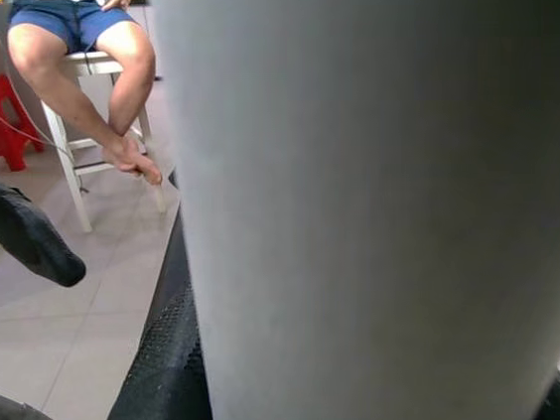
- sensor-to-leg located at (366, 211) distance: 1.8 inches
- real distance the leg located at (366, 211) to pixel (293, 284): 0.6 inches
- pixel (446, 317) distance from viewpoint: 2.0 inches
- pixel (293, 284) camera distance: 2.1 inches
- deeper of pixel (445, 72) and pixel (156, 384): Pixel (156, 384)
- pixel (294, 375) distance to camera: 2.3 inches
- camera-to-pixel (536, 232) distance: 1.8 inches
